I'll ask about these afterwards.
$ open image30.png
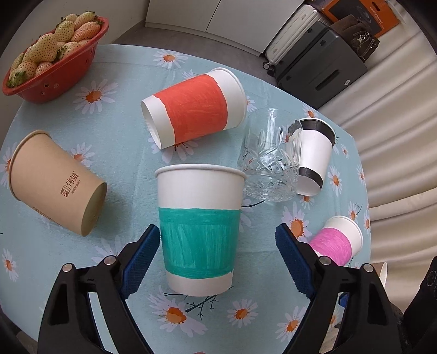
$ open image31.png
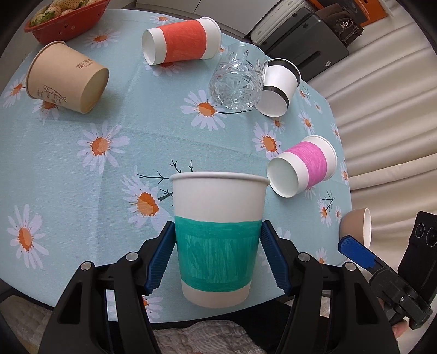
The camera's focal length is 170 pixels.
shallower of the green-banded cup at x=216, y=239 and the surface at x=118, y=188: the green-banded cup at x=216, y=239
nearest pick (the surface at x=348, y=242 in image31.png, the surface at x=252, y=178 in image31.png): the surface at x=252, y=178 in image31.png
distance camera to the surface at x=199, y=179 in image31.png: 3.6in
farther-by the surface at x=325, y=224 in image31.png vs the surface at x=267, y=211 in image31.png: 2.7in
